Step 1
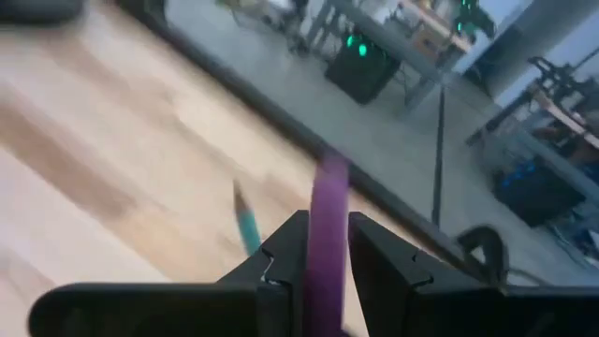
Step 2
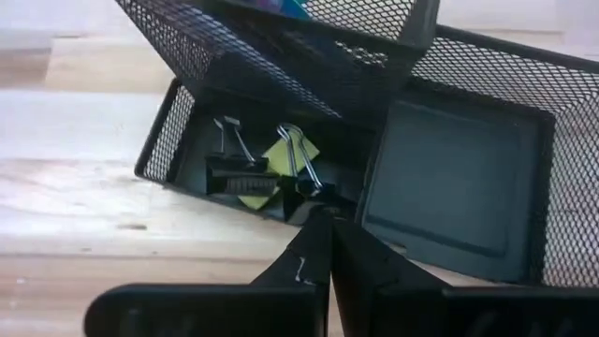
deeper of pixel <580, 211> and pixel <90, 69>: pixel <90, 69>
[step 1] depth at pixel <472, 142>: 11 feet
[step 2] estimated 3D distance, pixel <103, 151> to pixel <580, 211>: 1 foot
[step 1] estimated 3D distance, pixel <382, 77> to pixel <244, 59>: 4 feet
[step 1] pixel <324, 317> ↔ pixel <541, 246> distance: 11 feet
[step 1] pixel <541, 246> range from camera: 9 feet
